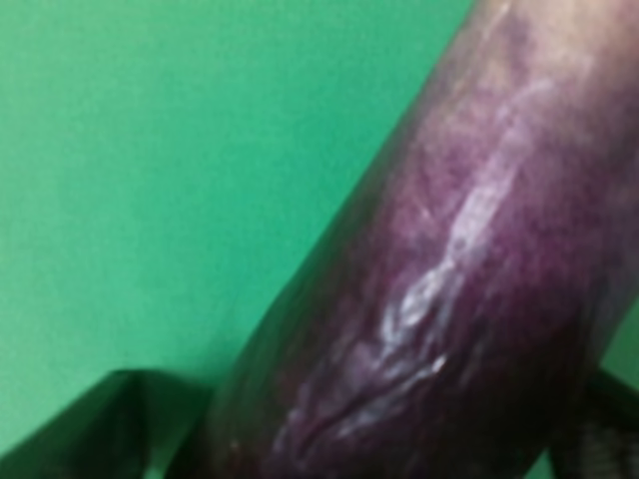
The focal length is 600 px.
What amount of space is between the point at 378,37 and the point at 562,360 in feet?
0.19

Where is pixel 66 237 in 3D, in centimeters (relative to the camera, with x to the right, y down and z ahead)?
(-4.6, -0.1, 11.1)

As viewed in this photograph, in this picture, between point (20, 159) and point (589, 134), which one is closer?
point (589, 134)

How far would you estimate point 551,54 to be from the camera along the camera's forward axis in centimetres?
6.5

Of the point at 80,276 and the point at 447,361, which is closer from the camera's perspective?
the point at 447,361

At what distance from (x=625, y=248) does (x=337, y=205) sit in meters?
0.05

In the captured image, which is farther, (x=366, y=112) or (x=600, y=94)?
(x=366, y=112)

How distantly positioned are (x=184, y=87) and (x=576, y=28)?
2.42 inches

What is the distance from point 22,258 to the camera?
0.370 feet

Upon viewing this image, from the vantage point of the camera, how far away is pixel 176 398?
124 millimetres

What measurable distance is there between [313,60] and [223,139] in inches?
0.80

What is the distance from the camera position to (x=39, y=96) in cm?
10.1

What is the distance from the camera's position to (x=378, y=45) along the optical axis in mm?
98

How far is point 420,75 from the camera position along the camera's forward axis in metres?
0.10

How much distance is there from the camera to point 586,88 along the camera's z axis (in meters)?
0.07

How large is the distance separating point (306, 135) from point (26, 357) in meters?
0.07

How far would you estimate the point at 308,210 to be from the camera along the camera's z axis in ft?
0.35

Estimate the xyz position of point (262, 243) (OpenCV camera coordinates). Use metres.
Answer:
(-0.010, 0.000, 0.111)

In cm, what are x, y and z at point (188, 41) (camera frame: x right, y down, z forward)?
(-2.1, -3.3, 9.8)

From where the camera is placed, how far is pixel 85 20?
9.7cm
